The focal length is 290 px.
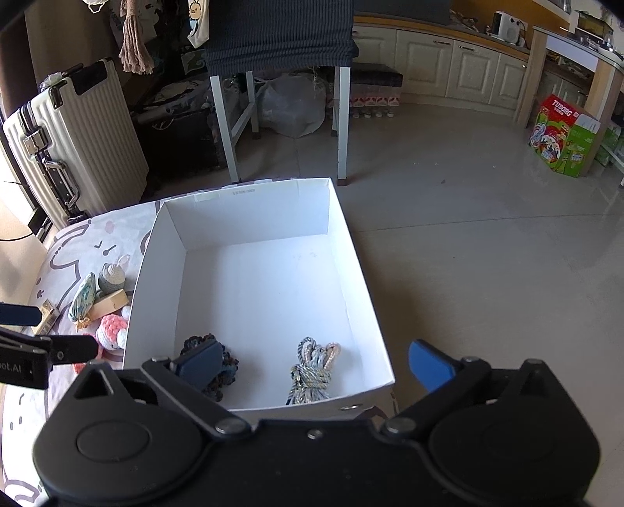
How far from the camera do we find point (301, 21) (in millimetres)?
485

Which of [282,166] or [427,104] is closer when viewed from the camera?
[282,166]

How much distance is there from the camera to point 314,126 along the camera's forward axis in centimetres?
107.7

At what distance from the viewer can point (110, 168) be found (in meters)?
0.61

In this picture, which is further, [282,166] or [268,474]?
[282,166]

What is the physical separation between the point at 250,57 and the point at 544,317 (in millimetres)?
985

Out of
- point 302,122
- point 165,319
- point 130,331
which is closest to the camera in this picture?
point 130,331

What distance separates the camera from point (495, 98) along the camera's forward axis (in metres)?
1.36

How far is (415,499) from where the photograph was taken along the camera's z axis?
0.04 m

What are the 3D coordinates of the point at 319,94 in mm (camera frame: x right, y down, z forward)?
(6, -723, 1045)

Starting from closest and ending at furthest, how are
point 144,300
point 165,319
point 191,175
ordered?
point 144,300
point 165,319
point 191,175

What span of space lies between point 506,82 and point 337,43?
1.52 metres

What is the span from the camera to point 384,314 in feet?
1.99

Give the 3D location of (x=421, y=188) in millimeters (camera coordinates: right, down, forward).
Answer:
(336, -266, 882)

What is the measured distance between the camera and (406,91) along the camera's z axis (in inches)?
52.93

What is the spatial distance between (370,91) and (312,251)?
1.03 m

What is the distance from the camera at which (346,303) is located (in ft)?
1.38

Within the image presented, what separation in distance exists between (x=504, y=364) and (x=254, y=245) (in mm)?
572

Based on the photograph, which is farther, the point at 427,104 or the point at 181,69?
the point at 427,104

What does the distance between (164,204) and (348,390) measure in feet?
1.24

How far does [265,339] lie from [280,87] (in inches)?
40.73

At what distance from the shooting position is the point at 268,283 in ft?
1.46

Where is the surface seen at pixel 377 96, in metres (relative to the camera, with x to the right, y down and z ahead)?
(0.272, -0.796, 1.146)
